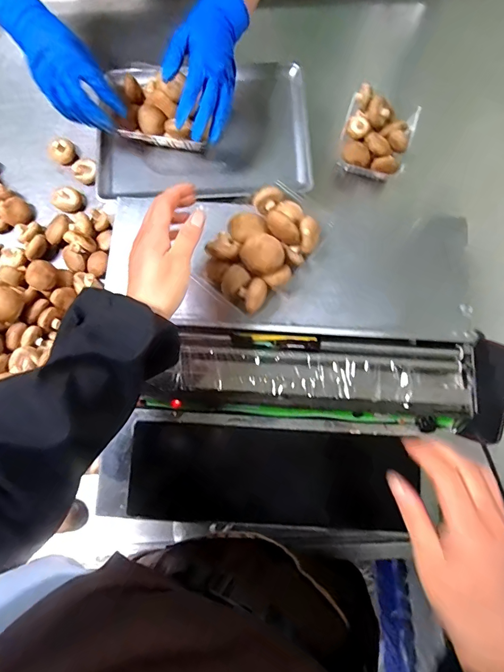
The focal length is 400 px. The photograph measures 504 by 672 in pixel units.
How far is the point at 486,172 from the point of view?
0.976 m

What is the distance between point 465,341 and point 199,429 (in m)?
0.448

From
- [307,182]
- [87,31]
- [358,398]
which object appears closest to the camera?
[358,398]

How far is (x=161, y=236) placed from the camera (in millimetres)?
375

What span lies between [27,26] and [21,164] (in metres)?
0.289

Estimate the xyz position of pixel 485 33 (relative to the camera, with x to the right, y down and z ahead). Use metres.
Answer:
(0.500, -0.647, 0.853)

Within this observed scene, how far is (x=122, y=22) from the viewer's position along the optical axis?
834 millimetres

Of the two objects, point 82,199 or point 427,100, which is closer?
point 82,199

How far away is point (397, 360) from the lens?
51.0 cm

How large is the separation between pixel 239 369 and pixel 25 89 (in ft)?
2.282

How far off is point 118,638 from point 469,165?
3.784ft

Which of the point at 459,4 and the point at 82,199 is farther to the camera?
the point at 459,4

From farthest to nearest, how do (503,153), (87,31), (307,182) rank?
(503,153)
(87,31)
(307,182)

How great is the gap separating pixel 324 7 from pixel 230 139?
490 mm

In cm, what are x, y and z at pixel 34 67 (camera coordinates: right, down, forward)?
(-28.7, -35.3, 52.5)

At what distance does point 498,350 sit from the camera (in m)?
0.667

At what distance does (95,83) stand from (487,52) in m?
0.845

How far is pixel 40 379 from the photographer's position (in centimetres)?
33.9

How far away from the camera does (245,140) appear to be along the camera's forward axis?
25.52 inches

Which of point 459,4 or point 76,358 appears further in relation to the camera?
point 459,4

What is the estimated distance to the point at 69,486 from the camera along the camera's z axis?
0.367 metres

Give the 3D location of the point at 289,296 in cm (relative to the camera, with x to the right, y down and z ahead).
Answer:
(4.9, -5.1, 52.2)

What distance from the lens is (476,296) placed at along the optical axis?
103.7cm
